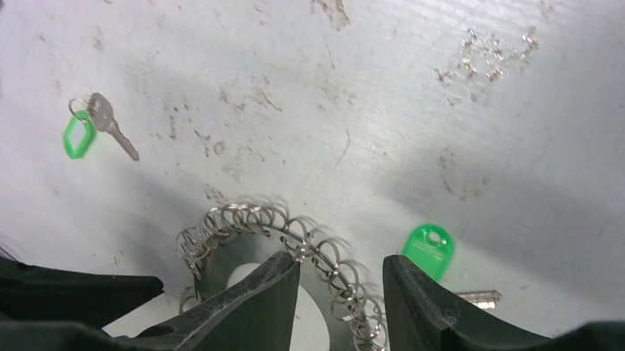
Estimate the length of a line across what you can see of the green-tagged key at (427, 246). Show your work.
True size ≈ 2.3 cm
Edge pixels: (409, 234), (450, 261)
Size in pixels = √((450 - 409)² + (261 - 234)²) = 49 px
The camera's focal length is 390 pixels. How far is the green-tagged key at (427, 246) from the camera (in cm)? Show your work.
Depth = focal length × true size / size in pixels = 390 × 2.3 / 49 = 18.3 cm
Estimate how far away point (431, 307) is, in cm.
8.8
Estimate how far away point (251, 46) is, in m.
0.19
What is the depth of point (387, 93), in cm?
16.9
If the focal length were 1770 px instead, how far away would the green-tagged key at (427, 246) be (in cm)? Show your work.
Depth = focal length × true size / size in pixels = 1770 × 2.3 / 49 = 83.1 cm
